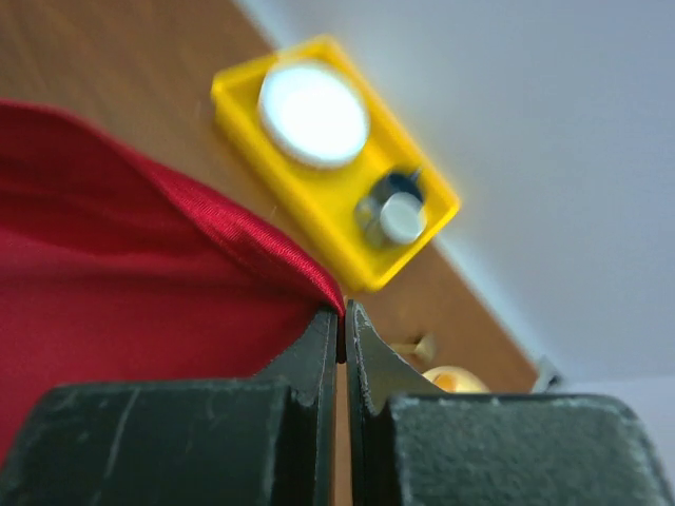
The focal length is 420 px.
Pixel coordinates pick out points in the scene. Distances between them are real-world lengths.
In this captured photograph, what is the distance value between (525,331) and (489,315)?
0.278ft

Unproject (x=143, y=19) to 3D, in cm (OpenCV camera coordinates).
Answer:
(-30.9, -36.7, 62.6)

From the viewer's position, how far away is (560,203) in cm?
60.5

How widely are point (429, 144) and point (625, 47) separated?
0.295m

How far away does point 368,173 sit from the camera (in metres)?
0.718

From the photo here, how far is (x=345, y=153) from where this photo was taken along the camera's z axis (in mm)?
644

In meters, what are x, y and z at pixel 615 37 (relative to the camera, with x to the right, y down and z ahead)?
(0.302, -0.249, 0.460)

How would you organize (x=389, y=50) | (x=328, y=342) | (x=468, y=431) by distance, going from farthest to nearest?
(x=389, y=50)
(x=328, y=342)
(x=468, y=431)

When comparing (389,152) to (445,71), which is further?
(389,152)

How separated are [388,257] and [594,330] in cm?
36.8

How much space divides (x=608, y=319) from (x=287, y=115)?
599mm

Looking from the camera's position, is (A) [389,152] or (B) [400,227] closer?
(B) [400,227]

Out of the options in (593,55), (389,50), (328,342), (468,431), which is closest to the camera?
(468,431)

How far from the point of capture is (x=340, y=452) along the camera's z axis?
0.259 ft

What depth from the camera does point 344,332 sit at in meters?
0.115

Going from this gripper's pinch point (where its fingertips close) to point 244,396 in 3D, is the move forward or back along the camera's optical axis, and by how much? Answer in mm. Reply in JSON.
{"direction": "back", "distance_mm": 116}

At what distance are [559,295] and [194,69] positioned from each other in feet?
2.278

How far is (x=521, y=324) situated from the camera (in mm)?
772

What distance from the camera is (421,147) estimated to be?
0.706 m

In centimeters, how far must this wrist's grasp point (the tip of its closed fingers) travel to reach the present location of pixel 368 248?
51.9

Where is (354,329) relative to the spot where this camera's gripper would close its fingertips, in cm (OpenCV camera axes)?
(0.4, 0.1, -3.6)

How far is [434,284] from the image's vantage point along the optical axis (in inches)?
28.16

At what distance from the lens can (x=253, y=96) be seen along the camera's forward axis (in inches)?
25.31

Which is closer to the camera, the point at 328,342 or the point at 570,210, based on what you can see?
the point at 328,342

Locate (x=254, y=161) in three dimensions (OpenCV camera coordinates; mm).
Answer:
(-135, -145, 614)

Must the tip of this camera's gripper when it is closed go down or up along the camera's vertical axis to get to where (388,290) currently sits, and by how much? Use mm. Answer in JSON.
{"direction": "down", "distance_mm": 32}

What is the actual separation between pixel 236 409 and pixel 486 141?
661 millimetres
